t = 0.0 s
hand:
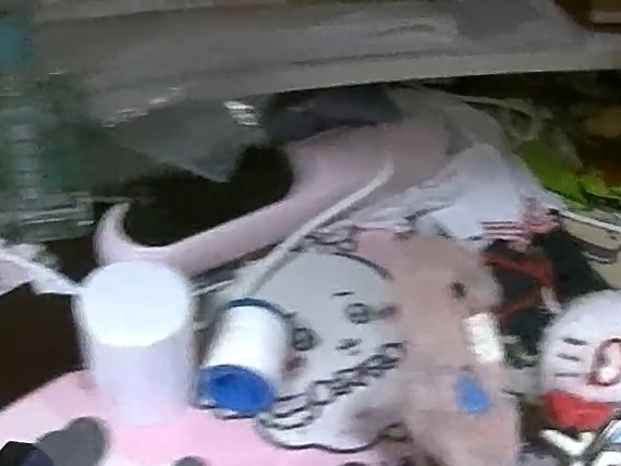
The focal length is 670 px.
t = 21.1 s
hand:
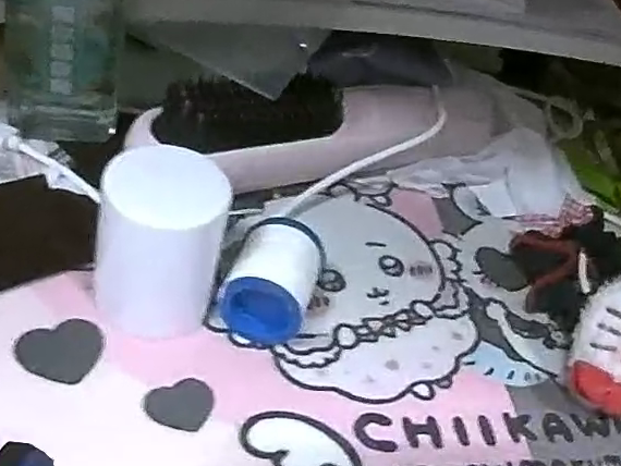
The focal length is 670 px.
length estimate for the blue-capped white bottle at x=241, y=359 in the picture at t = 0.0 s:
1.8 inches.
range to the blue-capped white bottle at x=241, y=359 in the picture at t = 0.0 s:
9.4 inches.
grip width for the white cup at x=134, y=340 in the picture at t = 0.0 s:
1.6 inches.
